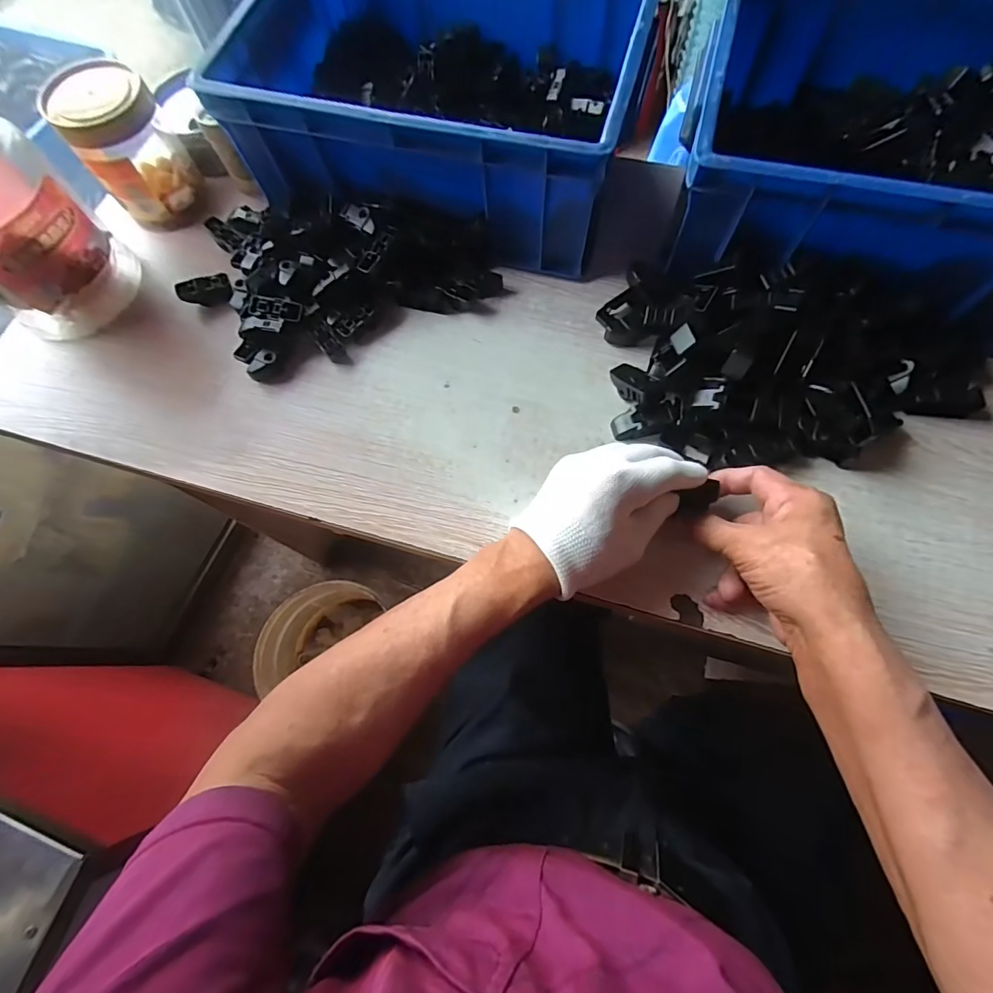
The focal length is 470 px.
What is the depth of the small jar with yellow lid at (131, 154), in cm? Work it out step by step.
Edges: (64, 66), (192, 217)
Actual size ≈ 18.9 cm
Size in pixels = √((192 - 64)² + (217 - 66)²) = 198 px
Distance from the camera = focal length · actual size / size in pixels = 470 · 18.9 / 198 = 44.9 cm
